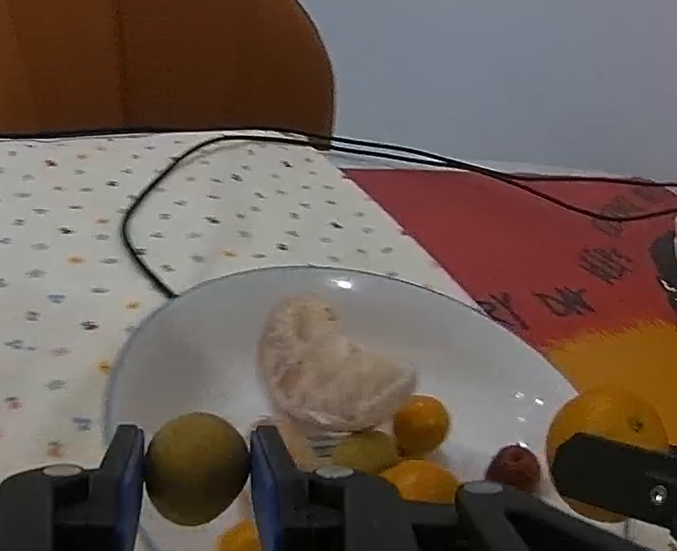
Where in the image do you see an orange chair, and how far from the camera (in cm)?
(117, 36), 62.0 cm

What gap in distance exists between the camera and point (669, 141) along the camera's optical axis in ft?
2.64

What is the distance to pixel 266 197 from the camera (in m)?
0.46

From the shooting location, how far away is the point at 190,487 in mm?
126

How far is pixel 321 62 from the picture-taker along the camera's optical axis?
743 mm

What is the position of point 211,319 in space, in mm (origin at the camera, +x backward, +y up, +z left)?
(-285, -19, 54)

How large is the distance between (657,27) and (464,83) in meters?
0.39

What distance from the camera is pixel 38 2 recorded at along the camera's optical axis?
0.52 meters

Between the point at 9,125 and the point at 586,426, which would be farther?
the point at 9,125

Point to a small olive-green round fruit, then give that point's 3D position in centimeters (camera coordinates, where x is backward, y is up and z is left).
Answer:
[197,468], at (-12.7, -3.8, 2.7)

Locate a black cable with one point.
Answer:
(127, 229)

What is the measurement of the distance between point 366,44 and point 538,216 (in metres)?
0.87

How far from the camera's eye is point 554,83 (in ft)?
3.13

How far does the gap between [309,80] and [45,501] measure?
0.70m

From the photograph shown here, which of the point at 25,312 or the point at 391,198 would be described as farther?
the point at 391,198

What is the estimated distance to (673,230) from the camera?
64.2 centimetres

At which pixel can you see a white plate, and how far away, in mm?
(209,329), 282 mm

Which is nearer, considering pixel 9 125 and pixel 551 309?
pixel 551 309

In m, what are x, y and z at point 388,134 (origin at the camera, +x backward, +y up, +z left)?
(-1.294, 0.268, -0.101)

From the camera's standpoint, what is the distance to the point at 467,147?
1129mm

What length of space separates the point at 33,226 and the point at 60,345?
0.11 metres

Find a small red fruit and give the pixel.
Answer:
[513, 467]
